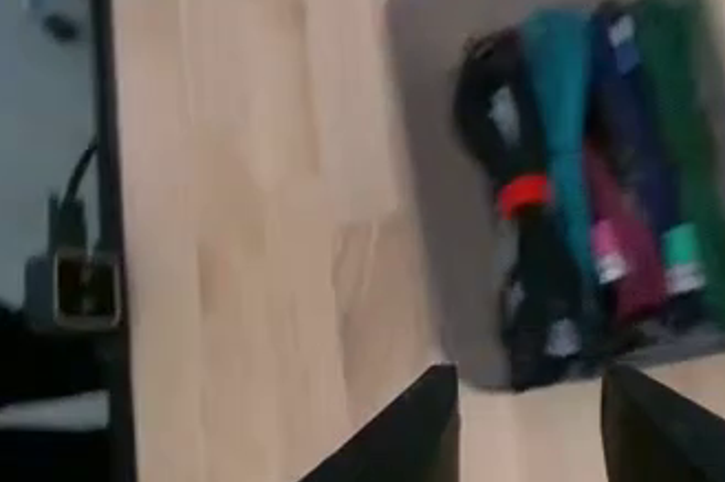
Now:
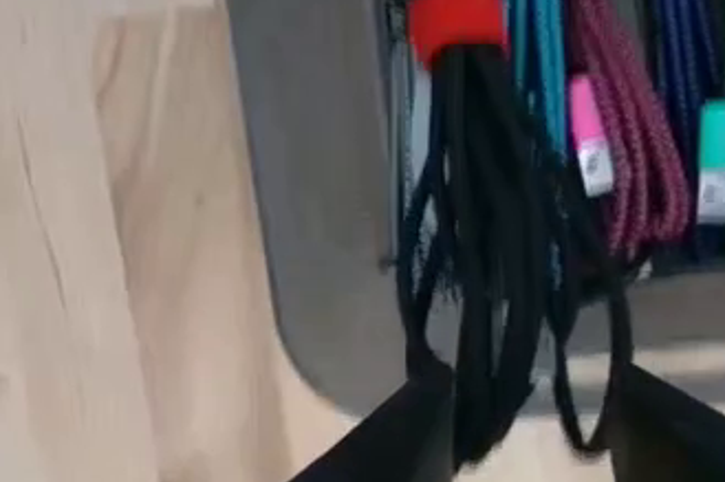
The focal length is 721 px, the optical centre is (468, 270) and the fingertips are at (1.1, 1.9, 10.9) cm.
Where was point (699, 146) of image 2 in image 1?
[669, 251]
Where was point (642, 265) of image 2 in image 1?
[652, 330]
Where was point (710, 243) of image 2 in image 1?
[687, 310]
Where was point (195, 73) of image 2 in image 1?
[388, 252]
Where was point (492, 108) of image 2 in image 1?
[542, 231]
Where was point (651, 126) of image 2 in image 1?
[640, 242]
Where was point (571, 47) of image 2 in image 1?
[594, 208]
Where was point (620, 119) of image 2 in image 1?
[622, 241]
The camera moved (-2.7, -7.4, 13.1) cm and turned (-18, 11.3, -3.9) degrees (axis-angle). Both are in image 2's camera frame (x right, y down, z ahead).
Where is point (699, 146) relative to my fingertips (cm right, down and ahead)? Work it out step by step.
Same point in image 1: (669, 251)
Lens distortion: small
Without the rotation = (669, 251) rotated by (18, -11.3, 3.9) degrees = (537, 29)
Parallax in x = 537 - 699 = -162 px
Pixels from centre = 537 - 468 = 69 px
Depth = (focal length * move right - pixels from centre * move ahead) / parallax = (721 * (-2.7) - 69 * 13.1) / (-162) = (-1946.7 - 903.9) / (-162) = -2850.6 / (-162) = 17.6 cm
Right of the camera = (x - centre x) * depth / focal length = (699 - 468) * 17.6 / 721 = 5.6 cm
Down from the camera = (y - centre y) * depth / focal length = (146 - 270) * 17.6 / 721 = -3.0 cm
From the fingertips = (right, down, depth) - fingertips = (5.6, -3.0, 17.6) - (1.1, 1.9, 10.9) = (4.5, -4.9, 6.7) cm
Between the fingers? no
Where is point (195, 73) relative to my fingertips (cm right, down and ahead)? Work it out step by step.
Same point in image 1: (388, 252)
Lens distortion: small
Without the rotation = (388, 252) rotated by (18, -11.3, 3.9) degrees = (238, -3)
Parallax in y = -3 - 73 = -76 px
Pixels from centre = -3 - 270 = -273 px
Depth = (focal length * move down - pixels from centre * move ahead) / parallax = (721 * (-7.4) - (-273) * 13.1) / (-76) = (-5335.4 - (-3576.3)) / (-76) = -1759.1 / (-76) = 23.1 cm
Right of the camera = (x - centre x) * depth / focal length = (195 - 468) * 23.1 / 721 = -8.7 cm
Down from the camera = (y - centre y) * depth / focal length = (73 - 270) * 23.1 / 721 = -6.3 cm
From the fingertips = (right, down, depth) - fingertips = (-8.7, -6.3, 23.1) - (1.1, 1.9, 10.9) = (-9.8, -8.2, 12.2) cm
Between the fingers? no
